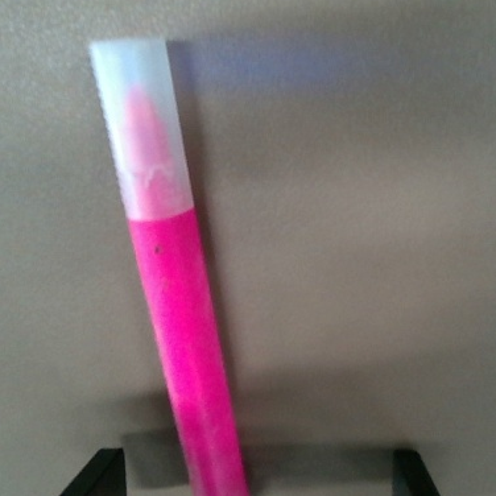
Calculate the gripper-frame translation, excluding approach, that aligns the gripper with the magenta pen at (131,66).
That's 0.9 inches to the left and 4.4 inches up.
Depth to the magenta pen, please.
Approximately 4.1 inches.
